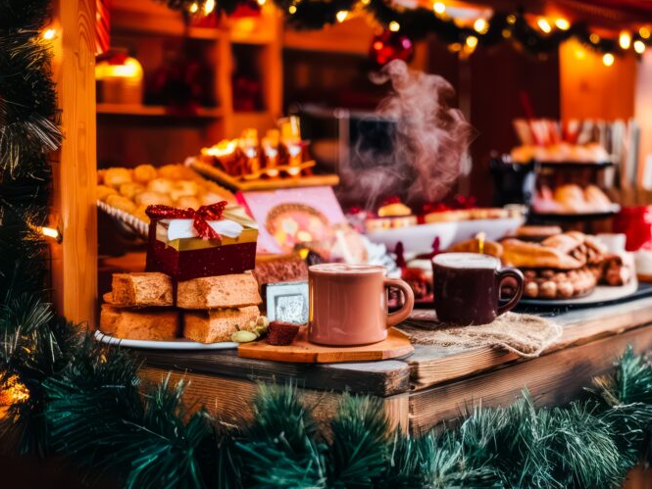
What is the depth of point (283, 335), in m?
1.76
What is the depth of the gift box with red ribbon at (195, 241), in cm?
185.6
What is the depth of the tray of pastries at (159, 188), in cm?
231.4
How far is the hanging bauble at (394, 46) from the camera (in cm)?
427.0
